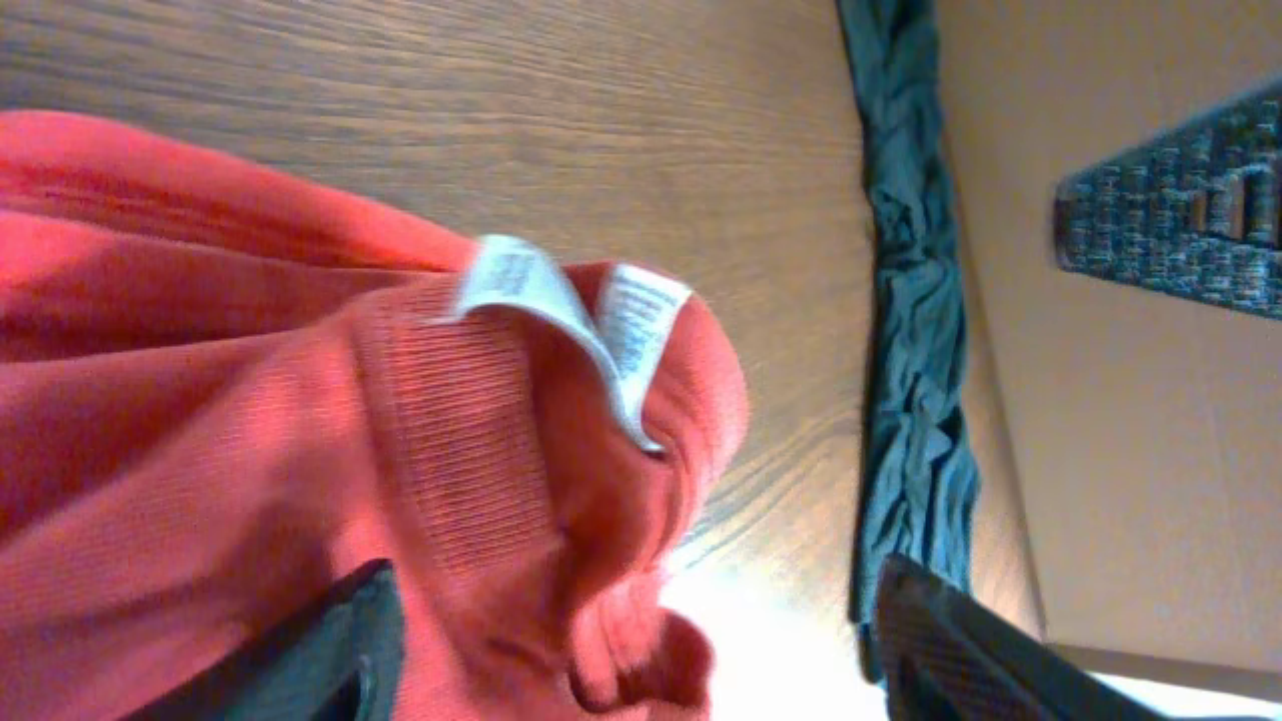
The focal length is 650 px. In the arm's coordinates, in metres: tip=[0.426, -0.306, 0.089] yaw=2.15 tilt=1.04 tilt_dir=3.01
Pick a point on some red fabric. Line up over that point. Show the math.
Red fabric: at (269, 431)
Spot straight below the gripper: (497, 579)
Gap right in the image ≈ -0.037 m
Gap up in the image ≈ 0.023 m
Image right, in the arm's axes = (cos(yaw), sin(yaw)) = (cos(2.15), sin(2.15)) = (-0.547, 0.837)
Image up, in the arm's axes = (-sin(yaw), cos(yaw)) = (-0.837, -0.547)
Move = gap right × image right + gap up × image up = -0.037 × (-0.547, 0.837) + 0.023 × (-0.837, -0.547) = (0.001, -0.044) m
Target = tip + move = (0.426, -0.306) + (0.001, -0.044) = (0.427, -0.350) m
Length of the move = √(0.001² + (-0.044)²) = 0.044 m
Lined up before the move (within 0.02 m)? 0.044 ≥ 0.02, so no
